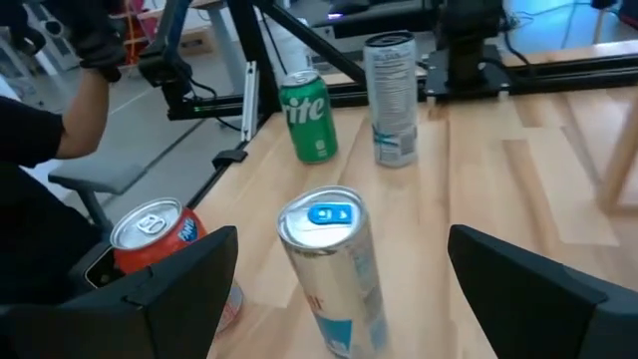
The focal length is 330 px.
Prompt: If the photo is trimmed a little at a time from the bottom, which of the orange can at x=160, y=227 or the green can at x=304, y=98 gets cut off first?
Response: The orange can.

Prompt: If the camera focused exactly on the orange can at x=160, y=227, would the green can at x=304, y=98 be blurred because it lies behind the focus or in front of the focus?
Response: Behind the focus.

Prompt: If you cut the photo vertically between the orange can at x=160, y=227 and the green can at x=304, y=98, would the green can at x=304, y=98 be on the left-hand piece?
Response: No.

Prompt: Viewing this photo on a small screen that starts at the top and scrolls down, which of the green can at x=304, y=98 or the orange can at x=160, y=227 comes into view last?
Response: The orange can.

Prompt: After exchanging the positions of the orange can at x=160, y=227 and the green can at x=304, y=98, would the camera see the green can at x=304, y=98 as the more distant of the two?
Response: No.

